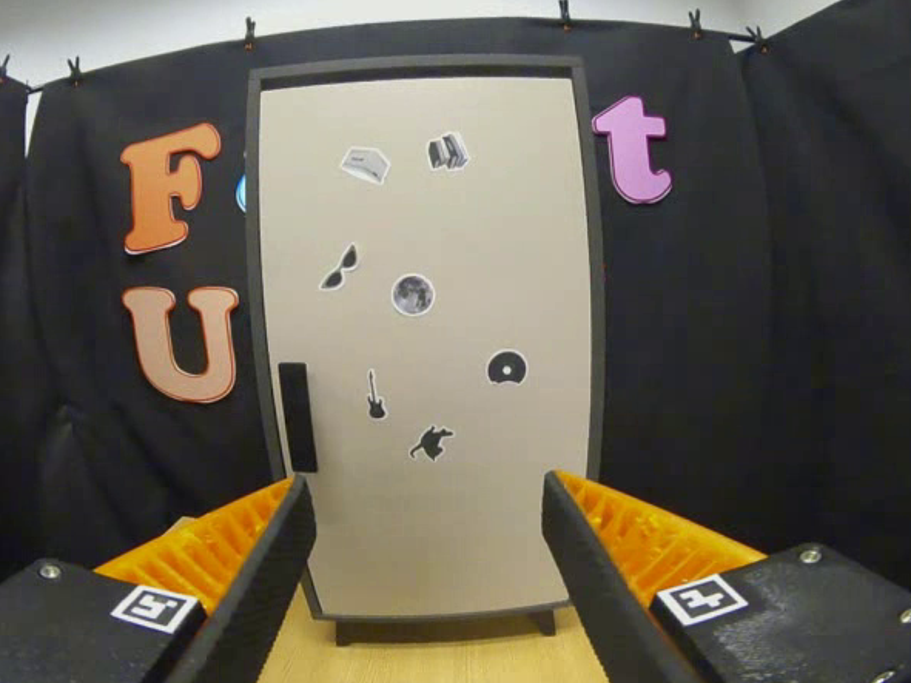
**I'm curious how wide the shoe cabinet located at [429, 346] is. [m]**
Side to side, the width of the shoe cabinet located at [429, 346] is about 0.360 metres.

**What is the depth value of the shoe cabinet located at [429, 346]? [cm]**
The distance between the lens and the shoe cabinet located at [429, 346] is 52.1 centimetres.

